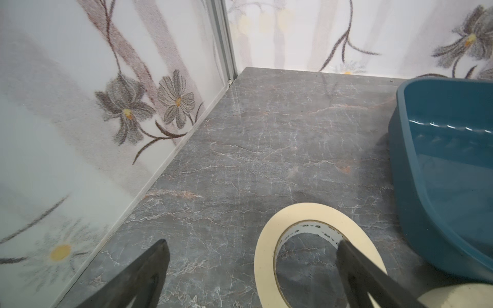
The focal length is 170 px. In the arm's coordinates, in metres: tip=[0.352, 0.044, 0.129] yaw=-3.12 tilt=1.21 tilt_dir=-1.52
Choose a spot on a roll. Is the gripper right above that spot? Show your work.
Roll: pixel (266, 240)
Going straight down, the gripper lands at: (259, 276)
Offset right in the picture ≈ 0.009 m
Offset up in the picture ≈ 0.029 m
Picture right, in the arm's axes = (cos(yaw), sin(yaw)) = (cos(-3.12), sin(-3.12)) = (-1.000, -0.022)
Picture up, in the arm's axes = (-sin(yaw), cos(yaw)) = (0.022, -1.000)
Move = offset right × picture right + offset up × picture up = 0.009 × (-1.000, -0.022) + 0.029 × (0.022, -1.000) = (-0.008, -0.029) m
Target = tip + move = (0.352, 0.044) + (-0.008, -0.029) = (0.344, 0.015) m
Length of the move = √((-0.008)² + (-0.029)²) = 0.030 m
Lined up (within 0.02 m)? 0.030 ≥ 0.02, so no
